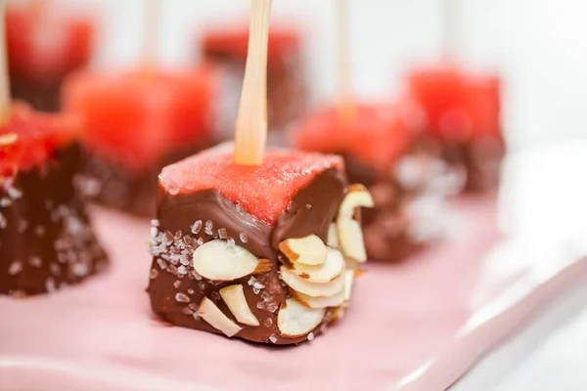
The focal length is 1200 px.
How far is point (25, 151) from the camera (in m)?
0.252
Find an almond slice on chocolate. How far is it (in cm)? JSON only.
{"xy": [227, 261], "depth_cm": 22.8}
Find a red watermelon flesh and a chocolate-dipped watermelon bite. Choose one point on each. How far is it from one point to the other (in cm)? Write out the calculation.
Red watermelon flesh: pixel (249, 181), depth ≈ 23.1 cm
Chocolate-dipped watermelon bite: pixel (255, 244), depth ≈ 22.7 cm
Gap in the image plane ≈ 1.2 cm
Depth gap = 23.1 - 22.7 = 0.4 cm
Distance = √(gap in the image plane² + depth gap²) = √(1.2² + 0.4²) = 1.3 cm
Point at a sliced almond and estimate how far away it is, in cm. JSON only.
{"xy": [352, 225], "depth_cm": 24.3}
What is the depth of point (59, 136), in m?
0.261
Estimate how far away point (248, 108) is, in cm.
23.9
